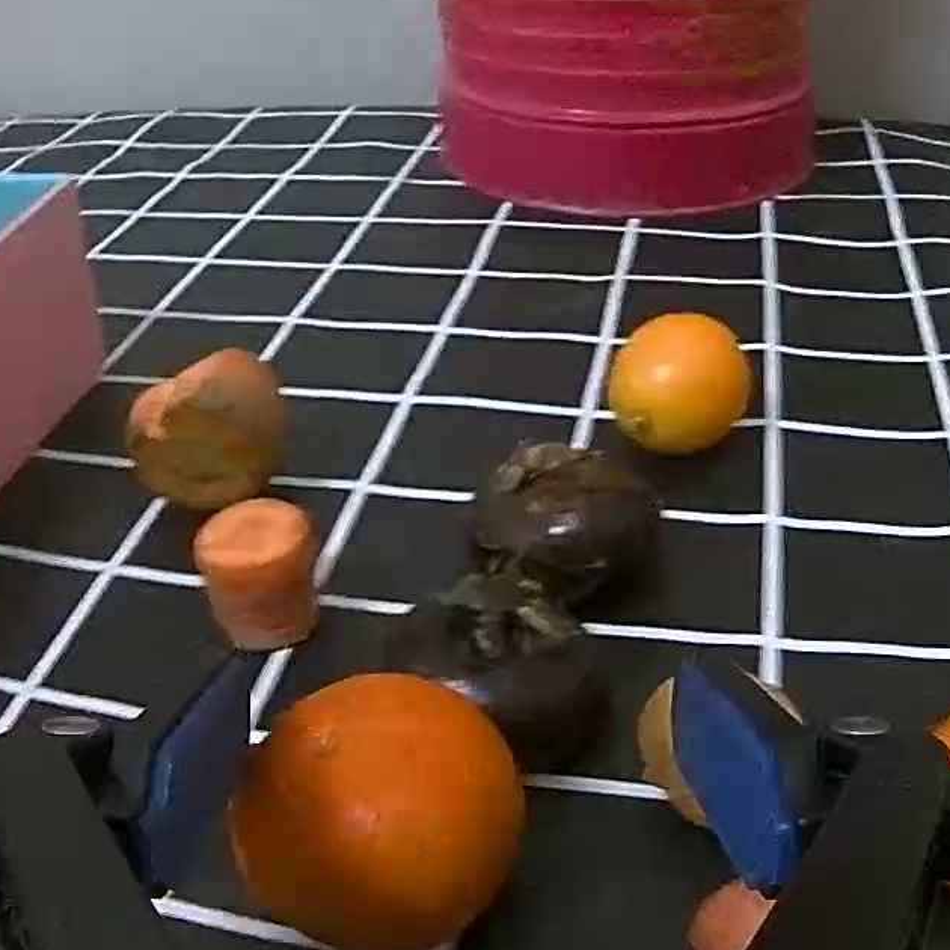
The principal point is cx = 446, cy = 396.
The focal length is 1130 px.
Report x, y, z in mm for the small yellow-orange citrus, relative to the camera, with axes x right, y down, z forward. (49, -5, 246)
